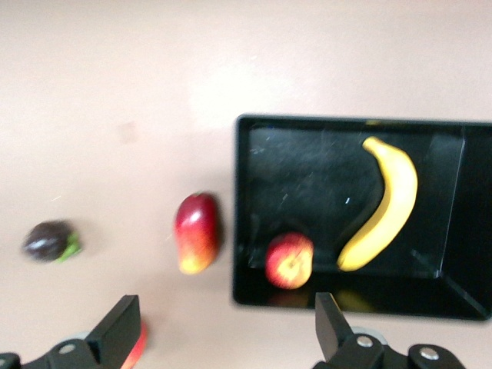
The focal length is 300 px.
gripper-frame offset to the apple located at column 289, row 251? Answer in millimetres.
66 mm right / 47 mm down / 242 mm forward
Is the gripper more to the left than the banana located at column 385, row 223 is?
Yes
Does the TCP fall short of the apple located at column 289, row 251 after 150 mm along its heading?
Yes
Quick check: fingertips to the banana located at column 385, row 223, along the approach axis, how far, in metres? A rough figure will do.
Approximately 0.25 m
